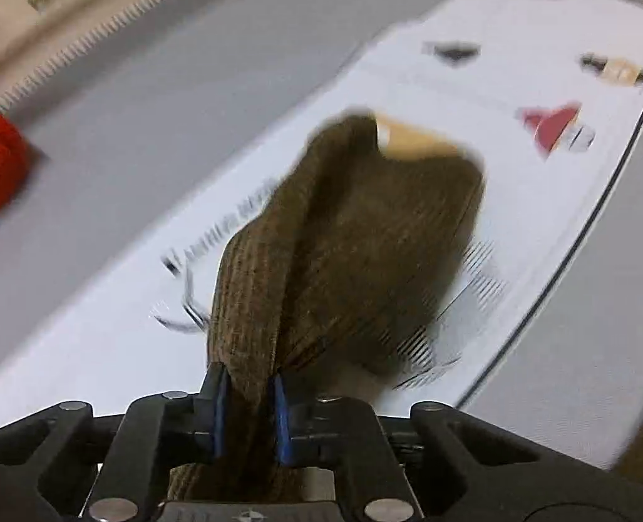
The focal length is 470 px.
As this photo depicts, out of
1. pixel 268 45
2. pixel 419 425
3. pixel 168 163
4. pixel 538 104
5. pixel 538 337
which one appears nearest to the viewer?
pixel 419 425

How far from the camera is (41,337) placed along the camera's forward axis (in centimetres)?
37.5

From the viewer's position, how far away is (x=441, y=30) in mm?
512

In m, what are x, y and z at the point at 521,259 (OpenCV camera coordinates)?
(0.136, -0.001, 0.298)

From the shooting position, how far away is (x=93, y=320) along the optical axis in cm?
37.1

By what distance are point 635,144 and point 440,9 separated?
0.340 meters

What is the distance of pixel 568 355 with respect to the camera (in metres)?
0.248

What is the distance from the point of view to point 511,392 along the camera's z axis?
0.245 metres

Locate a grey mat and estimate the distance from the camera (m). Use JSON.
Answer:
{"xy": [144, 145], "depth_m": 0.534}

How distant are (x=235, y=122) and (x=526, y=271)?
0.351m

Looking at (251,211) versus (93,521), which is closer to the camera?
(93,521)

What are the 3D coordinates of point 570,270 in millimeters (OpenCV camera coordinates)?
(167, 6, 282)

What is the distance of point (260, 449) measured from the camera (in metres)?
0.129

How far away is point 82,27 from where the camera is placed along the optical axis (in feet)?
3.095

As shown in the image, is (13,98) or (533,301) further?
(13,98)

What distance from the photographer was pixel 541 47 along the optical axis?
443 mm

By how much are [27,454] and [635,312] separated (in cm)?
31.1

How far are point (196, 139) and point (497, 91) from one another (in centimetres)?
32.7
